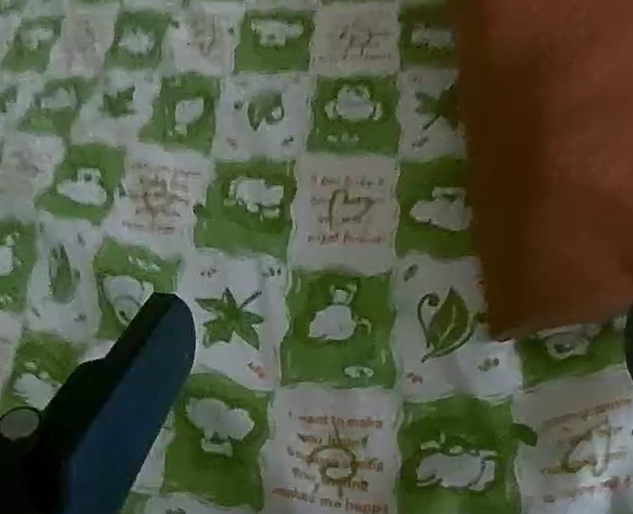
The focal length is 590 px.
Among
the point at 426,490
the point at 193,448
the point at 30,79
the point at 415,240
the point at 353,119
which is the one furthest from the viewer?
the point at 30,79

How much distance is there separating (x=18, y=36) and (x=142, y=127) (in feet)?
0.455

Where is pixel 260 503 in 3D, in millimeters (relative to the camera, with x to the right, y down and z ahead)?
(-20, 80, 179)

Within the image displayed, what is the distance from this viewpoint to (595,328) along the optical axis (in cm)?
18.4

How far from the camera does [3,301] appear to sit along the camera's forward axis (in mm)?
239

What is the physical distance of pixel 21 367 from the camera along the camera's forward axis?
222 millimetres

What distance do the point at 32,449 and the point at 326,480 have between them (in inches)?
4.66

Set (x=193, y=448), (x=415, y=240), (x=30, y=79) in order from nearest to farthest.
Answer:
(x=193, y=448), (x=415, y=240), (x=30, y=79)

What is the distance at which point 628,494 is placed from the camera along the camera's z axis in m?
0.157

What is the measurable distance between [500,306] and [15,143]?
0.247m

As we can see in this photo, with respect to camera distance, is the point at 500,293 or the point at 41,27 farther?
the point at 41,27

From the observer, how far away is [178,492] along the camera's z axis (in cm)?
18.7

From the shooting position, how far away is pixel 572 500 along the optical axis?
0.160m

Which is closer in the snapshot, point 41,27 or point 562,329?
point 562,329

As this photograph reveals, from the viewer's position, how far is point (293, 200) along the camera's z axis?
23.5cm

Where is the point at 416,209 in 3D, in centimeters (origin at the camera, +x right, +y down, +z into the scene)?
(3.8, -1.8, 22.2)

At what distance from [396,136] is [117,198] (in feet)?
0.406

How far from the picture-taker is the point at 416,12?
0.271 metres

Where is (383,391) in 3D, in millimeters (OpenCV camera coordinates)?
(21, 45, 192)

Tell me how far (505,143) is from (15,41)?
29.9cm

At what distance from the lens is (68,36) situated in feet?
1.022

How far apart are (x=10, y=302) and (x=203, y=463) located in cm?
11.7

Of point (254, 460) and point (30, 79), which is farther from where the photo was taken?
point (30, 79)
